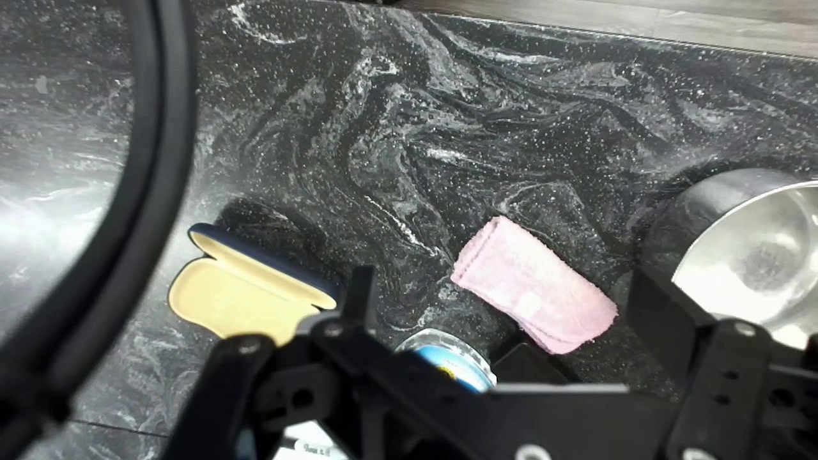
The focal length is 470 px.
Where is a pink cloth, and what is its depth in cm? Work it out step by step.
Location: (534, 288)
Endpoints: (469, 240), (598, 336)
Apparent span = sqrt((598 - 469)^2 + (336 - 240)^2) = 161 px
Real span: about 15.2 cm
Depth = focal length * real span / apparent span = 470 * 15.2 / 161 = 44.4 cm
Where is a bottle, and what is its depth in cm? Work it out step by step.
Location: (477, 358)
Endpoints: (410, 336), (497, 380)
Apparent span = sqrt((497 - 410)^2 + (380 - 336)^2) = 97 px
Real span: about 9.8 cm
Depth = focal length * real span / apparent span = 470 * 9.8 / 97 = 47.5 cm
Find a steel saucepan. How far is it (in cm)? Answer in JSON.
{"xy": [761, 250], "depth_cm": 42.3}
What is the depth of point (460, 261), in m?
0.44
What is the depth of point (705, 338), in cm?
12.1
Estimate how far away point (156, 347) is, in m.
0.53
